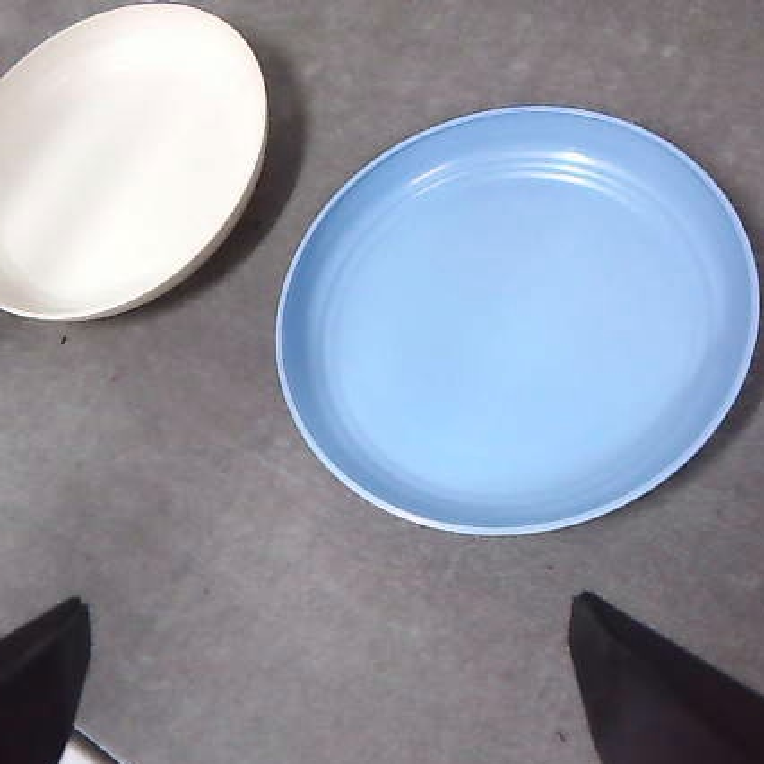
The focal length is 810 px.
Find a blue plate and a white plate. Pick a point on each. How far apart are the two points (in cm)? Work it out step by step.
Blue plate: at (517, 327), depth ≈ 36.0 cm
White plate: at (106, 162), depth ≈ 46.4 cm
Gap across the image ≈ 23.7 cm
Depth gap = 46.4 - 36.0 = 10.4 cm
Distance = √(gap across the image² + depth gap²) = √(23.7² + 10.4²) = 25.9 cm
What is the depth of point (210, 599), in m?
0.36
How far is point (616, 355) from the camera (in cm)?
34.4
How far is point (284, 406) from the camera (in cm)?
38.5
